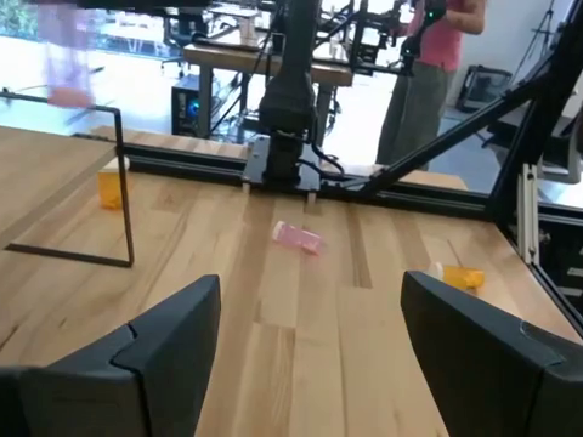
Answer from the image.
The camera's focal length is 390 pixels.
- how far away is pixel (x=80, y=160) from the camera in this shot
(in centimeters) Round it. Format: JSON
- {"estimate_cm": 33}
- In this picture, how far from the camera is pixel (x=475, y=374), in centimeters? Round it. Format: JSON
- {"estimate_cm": 7}
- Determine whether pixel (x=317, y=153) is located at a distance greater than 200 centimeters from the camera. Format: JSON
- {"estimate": false}
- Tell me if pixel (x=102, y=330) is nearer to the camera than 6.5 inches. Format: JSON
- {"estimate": false}
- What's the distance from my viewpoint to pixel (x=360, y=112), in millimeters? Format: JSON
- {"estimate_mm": 3513}
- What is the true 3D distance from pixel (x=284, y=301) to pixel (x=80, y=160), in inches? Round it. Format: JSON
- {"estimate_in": 10}
